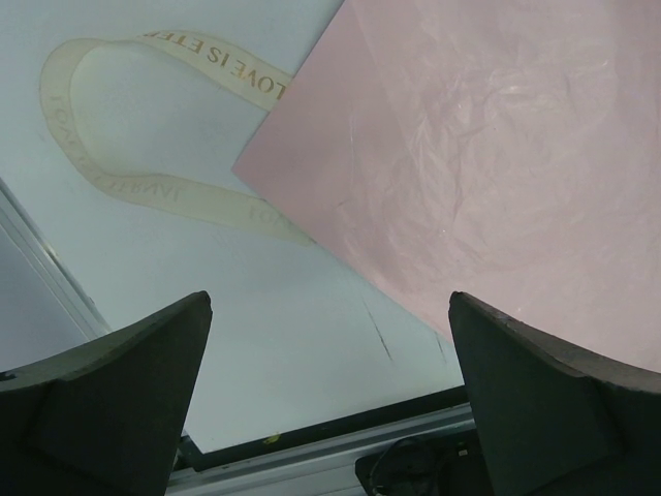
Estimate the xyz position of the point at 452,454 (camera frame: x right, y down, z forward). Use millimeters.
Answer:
(104, 173, 350)

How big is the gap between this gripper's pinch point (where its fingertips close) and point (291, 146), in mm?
137

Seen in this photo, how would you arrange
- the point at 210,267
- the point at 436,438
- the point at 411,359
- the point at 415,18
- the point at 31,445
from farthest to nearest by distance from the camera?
the point at 436,438 > the point at 411,359 > the point at 210,267 > the point at 415,18 > the point at 31,445

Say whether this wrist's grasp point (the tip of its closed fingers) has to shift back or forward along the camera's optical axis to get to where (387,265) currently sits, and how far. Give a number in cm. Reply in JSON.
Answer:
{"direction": "forward", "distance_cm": 13.3}

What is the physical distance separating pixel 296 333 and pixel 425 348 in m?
0.099

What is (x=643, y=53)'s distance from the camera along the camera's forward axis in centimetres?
22.5

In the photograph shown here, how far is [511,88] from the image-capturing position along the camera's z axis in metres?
0.234

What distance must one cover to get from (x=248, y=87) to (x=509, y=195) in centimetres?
17.6

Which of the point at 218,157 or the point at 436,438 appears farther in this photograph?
the point at 436,438

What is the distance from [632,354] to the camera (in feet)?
0.992

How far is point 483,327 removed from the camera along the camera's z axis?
0.115 m

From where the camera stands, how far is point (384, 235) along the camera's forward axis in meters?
0.274

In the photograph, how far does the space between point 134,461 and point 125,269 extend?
0.236m

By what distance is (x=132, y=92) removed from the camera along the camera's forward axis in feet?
0.814

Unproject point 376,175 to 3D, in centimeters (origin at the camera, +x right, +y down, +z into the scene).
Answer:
(2.7, -5.0, 25.8)

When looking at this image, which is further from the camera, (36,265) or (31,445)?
(36,265)

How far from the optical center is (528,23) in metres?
0.222

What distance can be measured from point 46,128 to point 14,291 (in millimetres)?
138

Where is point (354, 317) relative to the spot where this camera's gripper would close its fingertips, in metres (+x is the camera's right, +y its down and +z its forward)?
(0.018, 0.030, 0.155)

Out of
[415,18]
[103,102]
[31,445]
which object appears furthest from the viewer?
[103,102]

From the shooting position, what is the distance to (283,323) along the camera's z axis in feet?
1.016

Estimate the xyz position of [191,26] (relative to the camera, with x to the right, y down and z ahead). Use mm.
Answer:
(-82, -132, 232)

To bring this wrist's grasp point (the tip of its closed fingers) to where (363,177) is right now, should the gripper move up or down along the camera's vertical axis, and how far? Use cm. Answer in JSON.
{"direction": "up", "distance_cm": 6.6}

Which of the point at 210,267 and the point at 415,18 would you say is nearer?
the point at 415,18

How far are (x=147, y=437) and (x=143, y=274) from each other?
224mm

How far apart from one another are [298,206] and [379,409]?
189mm

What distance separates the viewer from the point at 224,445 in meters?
0.369
